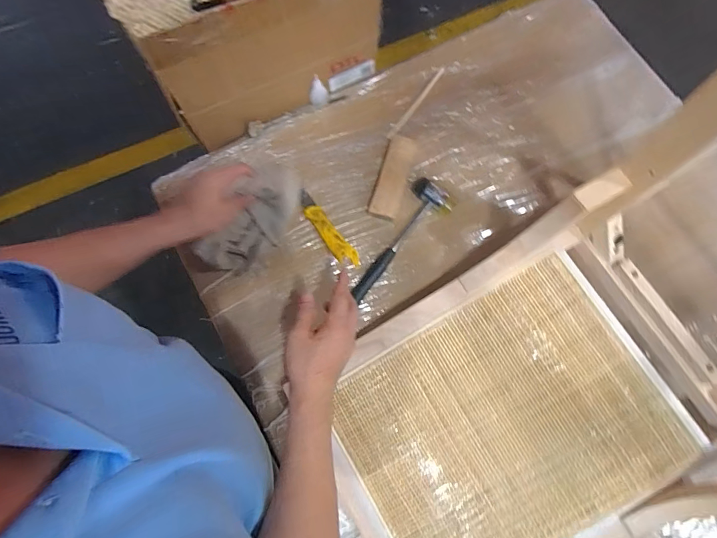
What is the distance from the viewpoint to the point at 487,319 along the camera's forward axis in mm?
611

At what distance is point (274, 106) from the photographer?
748 mm

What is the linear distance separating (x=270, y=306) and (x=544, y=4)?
0.874m

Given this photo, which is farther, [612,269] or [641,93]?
[641,93]

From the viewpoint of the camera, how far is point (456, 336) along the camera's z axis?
616mm

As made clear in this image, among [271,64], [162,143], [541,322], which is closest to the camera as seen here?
[541,322]

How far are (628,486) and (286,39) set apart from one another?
83.9 centimetres

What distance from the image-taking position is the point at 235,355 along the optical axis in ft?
2.227

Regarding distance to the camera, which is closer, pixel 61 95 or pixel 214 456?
pixel 214 456

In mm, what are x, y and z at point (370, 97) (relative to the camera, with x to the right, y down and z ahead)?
(24, -350, 796)

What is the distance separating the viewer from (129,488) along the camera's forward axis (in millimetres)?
217

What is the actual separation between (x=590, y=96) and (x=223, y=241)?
767 millimetres

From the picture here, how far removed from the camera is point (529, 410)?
581 millimetres

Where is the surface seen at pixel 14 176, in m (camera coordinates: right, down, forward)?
(-1.538, -0.413, 1.744)

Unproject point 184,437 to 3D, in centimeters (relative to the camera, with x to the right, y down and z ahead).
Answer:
(-12.4, 12.1, 27.9)

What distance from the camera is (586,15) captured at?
0.837 metres

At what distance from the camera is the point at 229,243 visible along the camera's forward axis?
59.6cm

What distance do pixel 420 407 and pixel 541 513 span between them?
0.714ft

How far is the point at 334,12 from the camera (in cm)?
62.0

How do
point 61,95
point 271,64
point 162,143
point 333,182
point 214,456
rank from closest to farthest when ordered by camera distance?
point 214,456
point 271,64
point 333,182
point 162,143
point 61,95

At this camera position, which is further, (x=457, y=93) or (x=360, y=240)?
(x=457, y=93)

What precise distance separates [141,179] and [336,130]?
1.199m

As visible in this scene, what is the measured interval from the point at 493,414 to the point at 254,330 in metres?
0.411
